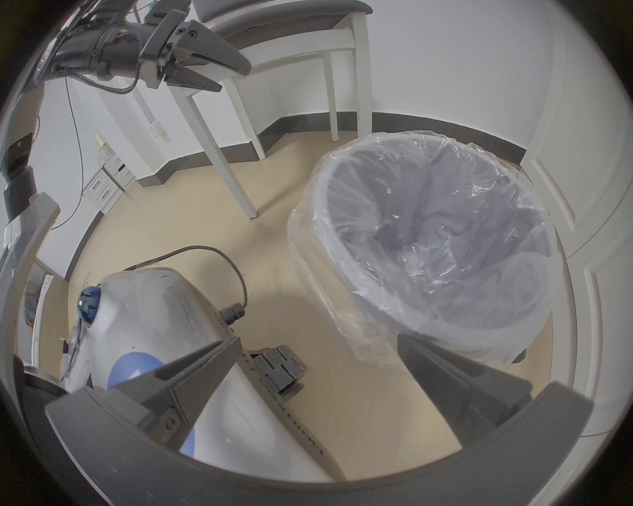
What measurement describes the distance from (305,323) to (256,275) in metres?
0.162

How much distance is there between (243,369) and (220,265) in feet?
1.252

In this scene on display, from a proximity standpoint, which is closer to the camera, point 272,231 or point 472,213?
point 472,213

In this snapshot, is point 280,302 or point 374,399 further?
point 280,302

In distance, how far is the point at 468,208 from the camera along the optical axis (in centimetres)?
16.3

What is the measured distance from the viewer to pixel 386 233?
23.8cm

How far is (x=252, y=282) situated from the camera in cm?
37.9

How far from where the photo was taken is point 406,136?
166 mm

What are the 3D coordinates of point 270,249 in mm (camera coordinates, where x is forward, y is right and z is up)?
(417, -116, 10)

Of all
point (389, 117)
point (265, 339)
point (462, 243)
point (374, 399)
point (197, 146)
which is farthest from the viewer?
point (197, 146)

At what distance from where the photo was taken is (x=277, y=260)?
0.399m

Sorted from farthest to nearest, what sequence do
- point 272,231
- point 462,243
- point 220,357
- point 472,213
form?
point 272,231 > point 462,243 > point 472,213 > point 220,357

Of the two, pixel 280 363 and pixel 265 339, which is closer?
pixel 280 363

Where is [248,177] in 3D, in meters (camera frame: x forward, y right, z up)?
(0.625, -0.276, 0.307)

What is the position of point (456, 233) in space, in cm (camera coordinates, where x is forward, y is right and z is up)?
(19.2, 19.0, 2.8)

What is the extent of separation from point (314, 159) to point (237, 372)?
673mm

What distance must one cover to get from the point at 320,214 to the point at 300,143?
0.753 m

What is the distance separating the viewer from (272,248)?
41.9 centimetres

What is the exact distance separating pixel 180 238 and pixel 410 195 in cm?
70.7

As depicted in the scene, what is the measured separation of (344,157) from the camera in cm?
16.3

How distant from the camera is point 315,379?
25.8 cm

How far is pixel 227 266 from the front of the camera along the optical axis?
0.417 metres

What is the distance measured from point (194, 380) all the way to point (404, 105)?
2.979 feet
